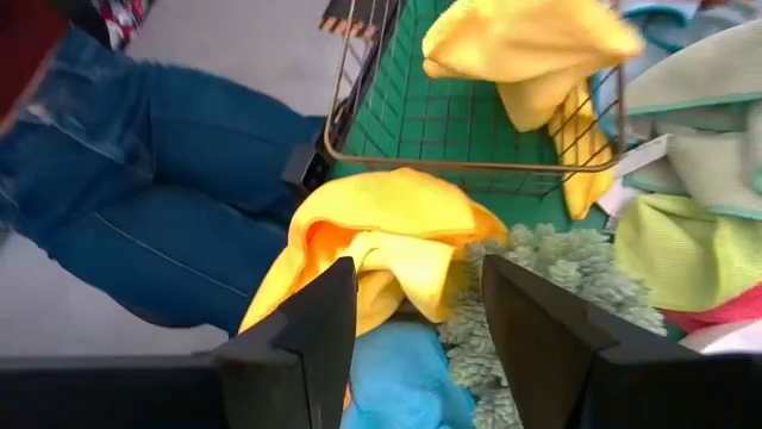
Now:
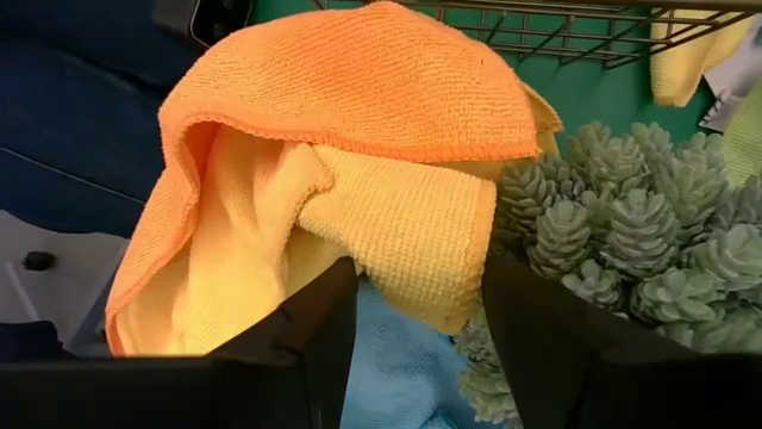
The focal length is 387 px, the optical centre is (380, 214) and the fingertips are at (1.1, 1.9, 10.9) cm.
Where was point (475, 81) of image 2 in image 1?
[444, 201]
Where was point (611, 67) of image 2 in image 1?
[543, 199]
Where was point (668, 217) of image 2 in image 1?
[538, 259]
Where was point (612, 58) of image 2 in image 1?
[542, 194]
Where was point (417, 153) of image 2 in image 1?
[418, 234]
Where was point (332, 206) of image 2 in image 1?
[380, 256]
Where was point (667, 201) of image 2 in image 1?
[539, 254]
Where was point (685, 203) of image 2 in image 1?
[546, 255]
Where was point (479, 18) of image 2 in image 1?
[462, 174]
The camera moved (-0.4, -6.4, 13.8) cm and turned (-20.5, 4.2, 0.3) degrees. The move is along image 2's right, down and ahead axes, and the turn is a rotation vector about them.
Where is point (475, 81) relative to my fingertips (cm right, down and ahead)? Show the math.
In image 1: (444, 201)
Lens distortion: small
Without the rotation = (444, 201) rotated by (20.5, -4.2, -0.3) degrees = (418, 55)
Parallax in x = 418 − 475 = -57 px
Pixels from centre = 418 − 380 = 38 px
Depth = (focal length × move right − pixels from centre × move ahead) ÷ parallax = (387 × (-0.4) − 38 × 13.8) ÷ (-57) = (-154.8 − 524.4) ÷ (-57) = -679.2 ÷ (-57) = 11.9 cm
Right of the camera = (x − centre x) × depth ÷ focal length = (475 − 380) × 11.9 ÷ 387 = 2.9 cm
Down from the camera = (y − centre y) × depth ÷ focal length = (81 − 214) × 11.9 ÷ 387 = -4.1 cm
From the fingertips = (right, down, depth) − fingertips = (2.9, -4.1, 11.9) − (1.1, 1.9, 10.9) = (1.8, -6.0, 1.0) cm
If I closed now, would that point be between the fingertips? no
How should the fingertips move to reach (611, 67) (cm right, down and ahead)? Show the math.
In image 1: (543, 199)
Lens distortion: small
Without the rotation = (543, 199) rotated by (20.5, -4.2, -0.3) degrees = (522, 54)
Parallax in x = 522 − 611 = -89 px
Pixels from centre = 522 − 380 = 142 px
Depth = (focal length × move right − pixels from centre × move ahead) ÷ parallax = (387 × (-0.4) − 142 × 13.8) ÷ (-89) = (-154.8 − 1959.6) ÷ (-89) = -2114.4 ÷ (-89) = 23.8 cm
Right of the camera ≈ 14.4 cm
Down from the camera ≈ -9.2 cm
From the fingertips = (right, down, depth) − fingertips = (14.4, -9.2, 23.8) − (1.1, 1.9, 10.9) = (13.3, -11.1, 12.9) cm
If I closed now, would that point be between the fingertips? no
